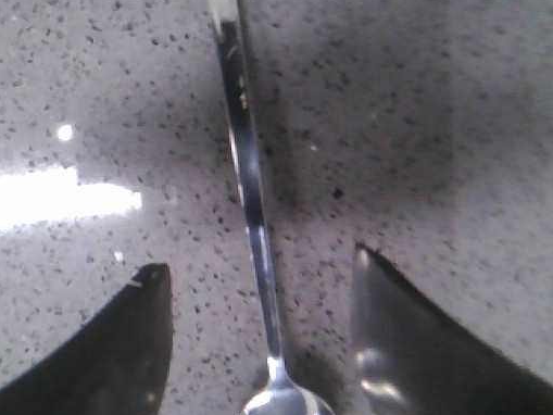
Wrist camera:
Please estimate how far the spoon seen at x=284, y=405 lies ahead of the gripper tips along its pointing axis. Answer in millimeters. 50
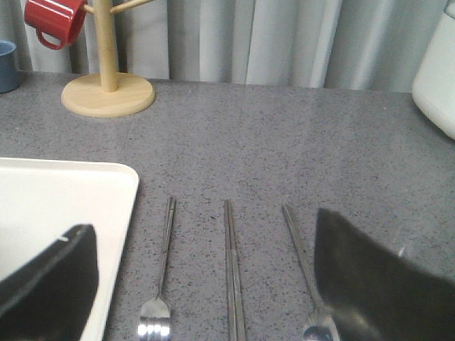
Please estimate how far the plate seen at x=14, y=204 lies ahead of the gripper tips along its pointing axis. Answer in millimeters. 272
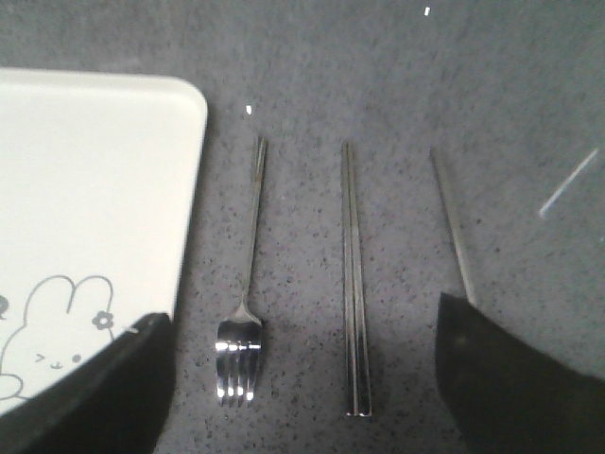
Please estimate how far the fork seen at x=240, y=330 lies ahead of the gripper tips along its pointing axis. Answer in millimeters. 128
